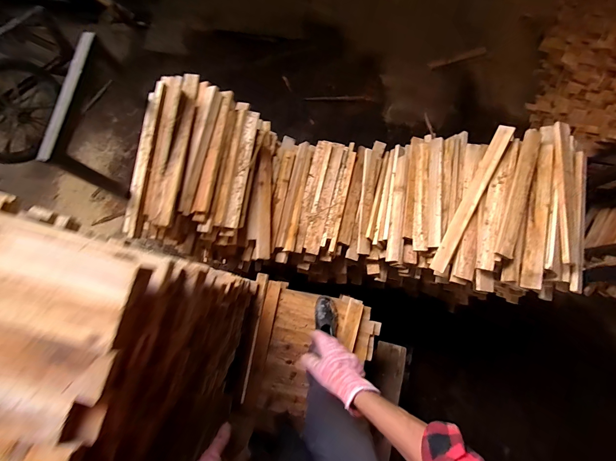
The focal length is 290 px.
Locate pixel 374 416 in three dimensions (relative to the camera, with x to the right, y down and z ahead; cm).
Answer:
(9.7, 27.3, 43.3)

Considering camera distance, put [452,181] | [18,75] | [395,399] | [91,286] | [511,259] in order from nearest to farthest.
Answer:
1. [91,286]
2. [511,259]
3. [452,181]
4. [395,399]
5. [18,75]

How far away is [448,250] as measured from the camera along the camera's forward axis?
1080 mm

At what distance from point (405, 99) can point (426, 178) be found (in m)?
1.36

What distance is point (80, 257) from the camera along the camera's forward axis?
0.35 m

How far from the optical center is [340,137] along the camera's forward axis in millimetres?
2394

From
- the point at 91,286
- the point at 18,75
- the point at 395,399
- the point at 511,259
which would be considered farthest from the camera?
the point at 18,75

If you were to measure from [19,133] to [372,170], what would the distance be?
237.4 centimetres

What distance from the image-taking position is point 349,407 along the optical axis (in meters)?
0.47

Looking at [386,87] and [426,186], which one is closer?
[426,186]

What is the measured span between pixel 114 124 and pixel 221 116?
5.302 ft

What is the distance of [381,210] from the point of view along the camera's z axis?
4.249 ft

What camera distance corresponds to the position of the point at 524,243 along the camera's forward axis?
0.98 metres

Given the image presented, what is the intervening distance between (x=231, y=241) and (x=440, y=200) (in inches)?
33.67

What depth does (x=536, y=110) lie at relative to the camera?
1.91 meters

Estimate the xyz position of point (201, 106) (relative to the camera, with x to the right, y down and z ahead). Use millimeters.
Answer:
(-410, -476, 1132)

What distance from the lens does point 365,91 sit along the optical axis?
7.707ft

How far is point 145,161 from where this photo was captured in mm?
1034

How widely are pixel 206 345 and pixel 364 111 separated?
7.091ft

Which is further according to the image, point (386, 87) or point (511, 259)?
point (386, 87)

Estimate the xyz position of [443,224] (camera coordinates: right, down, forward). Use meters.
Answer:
(0.523, -0.023, 1.137)

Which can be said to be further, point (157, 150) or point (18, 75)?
point (18, 75)

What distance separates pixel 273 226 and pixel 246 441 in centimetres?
83.9
